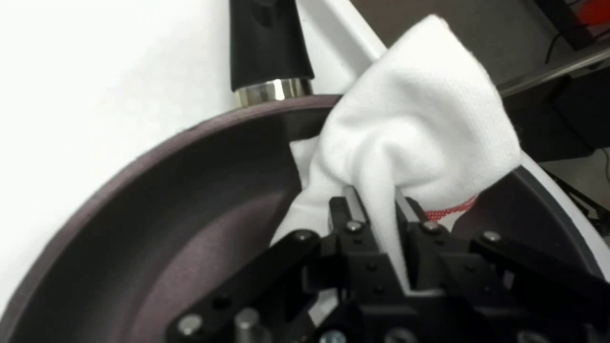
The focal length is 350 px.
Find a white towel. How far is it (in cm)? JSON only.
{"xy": [418, 135], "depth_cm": 16.2}
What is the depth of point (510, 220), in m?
0.21
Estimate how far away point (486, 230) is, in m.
0.22
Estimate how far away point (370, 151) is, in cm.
16.3
